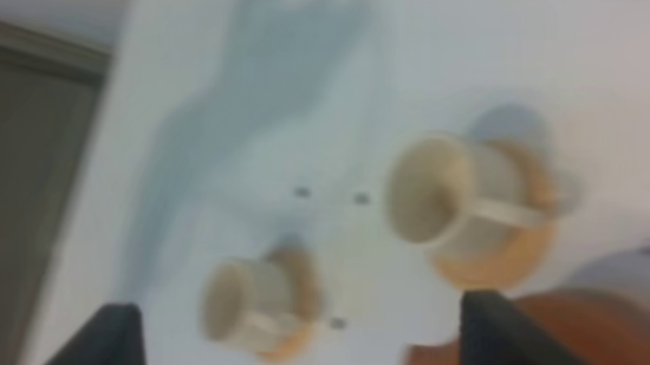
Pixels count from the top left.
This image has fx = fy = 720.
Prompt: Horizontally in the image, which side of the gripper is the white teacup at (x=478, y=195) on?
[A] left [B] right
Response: [B] right

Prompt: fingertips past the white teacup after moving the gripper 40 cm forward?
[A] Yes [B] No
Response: [A] Yes

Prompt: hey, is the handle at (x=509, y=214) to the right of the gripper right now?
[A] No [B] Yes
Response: [B] Yes

